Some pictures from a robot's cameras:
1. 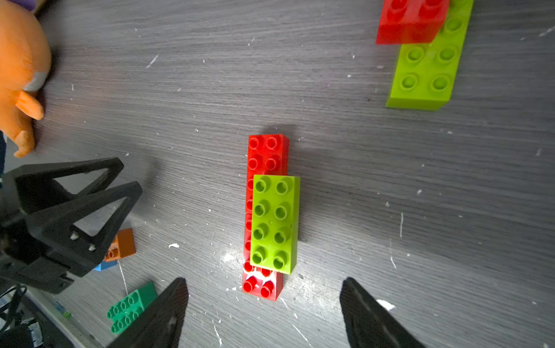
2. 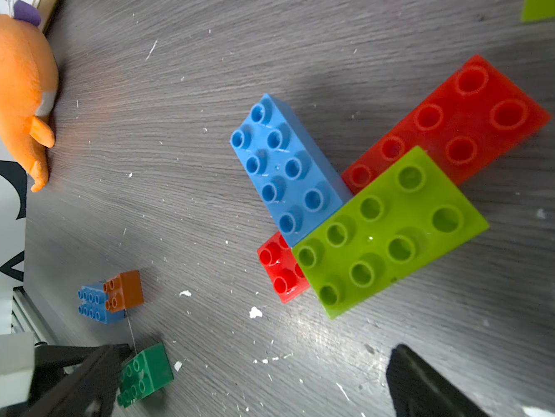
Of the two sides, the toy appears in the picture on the left.
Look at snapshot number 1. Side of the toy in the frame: right.
